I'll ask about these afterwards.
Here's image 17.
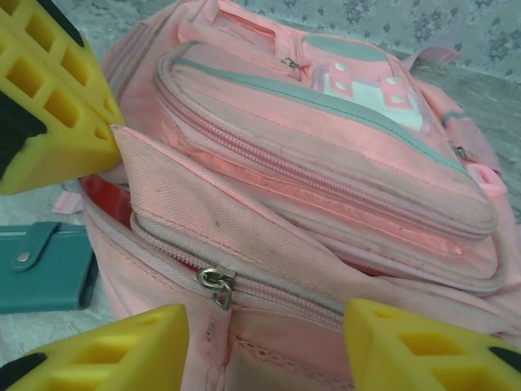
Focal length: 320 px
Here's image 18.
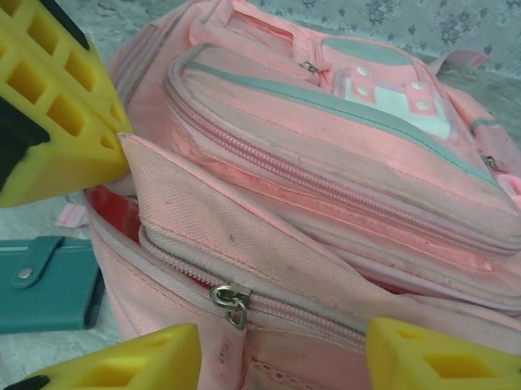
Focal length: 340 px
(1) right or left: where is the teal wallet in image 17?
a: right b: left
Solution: b
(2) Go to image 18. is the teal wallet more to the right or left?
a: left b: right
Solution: a
